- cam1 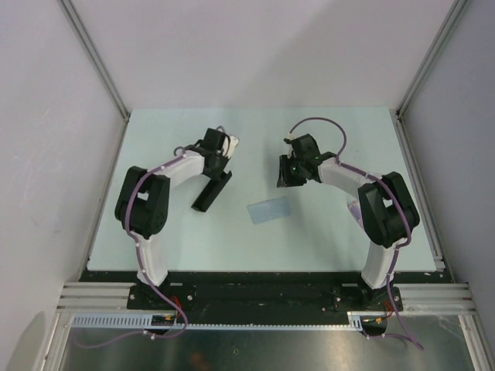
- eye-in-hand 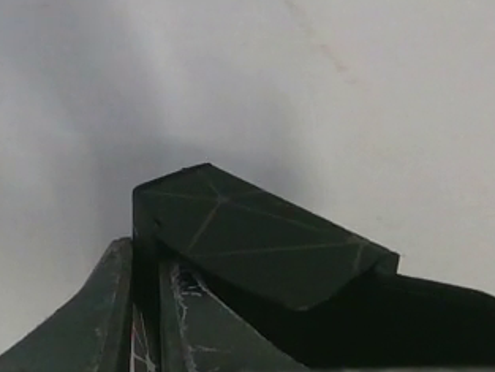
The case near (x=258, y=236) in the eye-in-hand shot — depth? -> 13.7 centimetres
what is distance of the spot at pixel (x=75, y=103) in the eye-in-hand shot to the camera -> 16.5 centimetres
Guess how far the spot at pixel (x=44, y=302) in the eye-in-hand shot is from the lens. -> 18.9 centimetres
